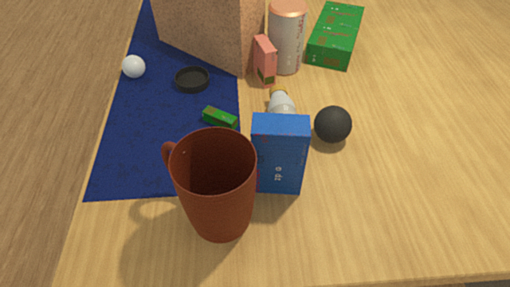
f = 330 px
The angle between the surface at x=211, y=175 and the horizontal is 85 degrees.
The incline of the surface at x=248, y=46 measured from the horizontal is 90 degrees.
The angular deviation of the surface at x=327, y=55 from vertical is 0 degrees.
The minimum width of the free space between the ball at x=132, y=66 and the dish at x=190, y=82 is 6cm.
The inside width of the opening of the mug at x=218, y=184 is 9cm.
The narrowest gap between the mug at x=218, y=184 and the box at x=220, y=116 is 10cm.
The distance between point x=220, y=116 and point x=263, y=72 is 12cm.
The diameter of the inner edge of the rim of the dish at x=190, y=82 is 6cm.
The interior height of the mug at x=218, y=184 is 12cm.
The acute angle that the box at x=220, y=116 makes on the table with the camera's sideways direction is 29 degrees.
